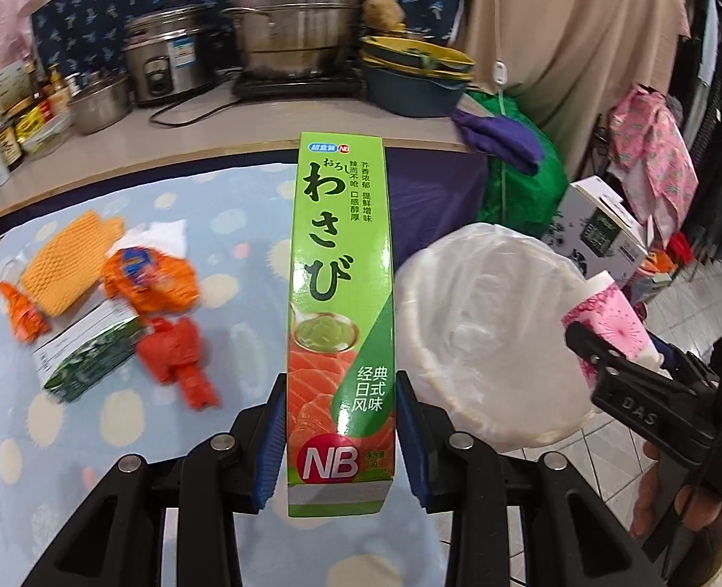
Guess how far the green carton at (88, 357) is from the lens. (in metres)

0.203 metres from the camera.

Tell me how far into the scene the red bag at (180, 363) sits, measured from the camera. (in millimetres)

228 millimetres or so.

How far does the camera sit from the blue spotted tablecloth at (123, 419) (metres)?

Approximately 0.210 metres.

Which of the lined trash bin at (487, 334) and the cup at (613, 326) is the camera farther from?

The lined trash bin is more distant.

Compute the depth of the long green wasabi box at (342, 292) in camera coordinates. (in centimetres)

It's 11.6 centimetres away.

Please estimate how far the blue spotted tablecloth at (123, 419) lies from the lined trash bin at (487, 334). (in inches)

I'd say 19.1 inches.

